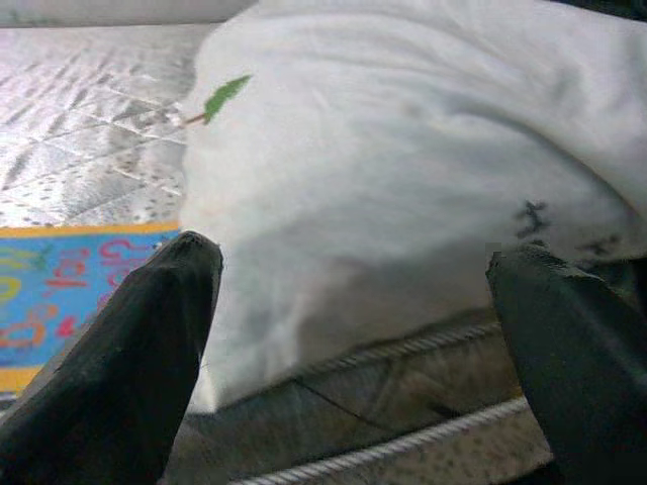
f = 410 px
What's the camera's distance to pixel [193, 105]? Roughly is fine.

Around 13 inches.

Which is further into the scene, pixel [305, 412] or pixel [268, 257]?

Farther: pixel [305, 412]

Does pixel [315, 78] or pixel [614, 346] sit farther from the camera?

Pixel [315, 78] is the more distant one.

How far does pixel [476, 332] lie from the point of view of this shot? Roughly is fine.

11 inches.

distance camera pixel [467, 125]
Roughly is fine.

8 inches from the camera.

